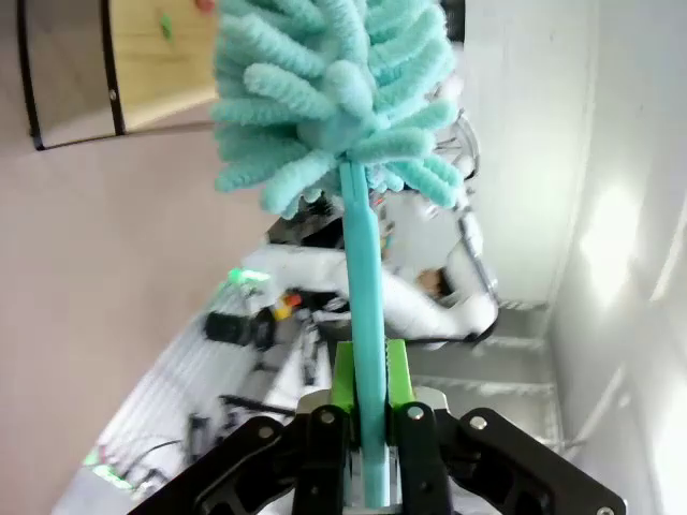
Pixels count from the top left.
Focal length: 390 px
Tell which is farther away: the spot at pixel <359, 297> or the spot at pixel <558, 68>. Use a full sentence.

Of the spot at pixel <359, 297> and the spot at pixel <558, 68>, the one farther from the camera is the spot at pixel <558, 68>.

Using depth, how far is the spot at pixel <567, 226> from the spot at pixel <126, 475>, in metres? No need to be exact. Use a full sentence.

The straight-line distance between the spot at pixel <567, 226> and the spot at pixel <126, 475> is 4.0 m.

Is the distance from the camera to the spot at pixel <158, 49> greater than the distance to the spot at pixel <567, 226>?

nope

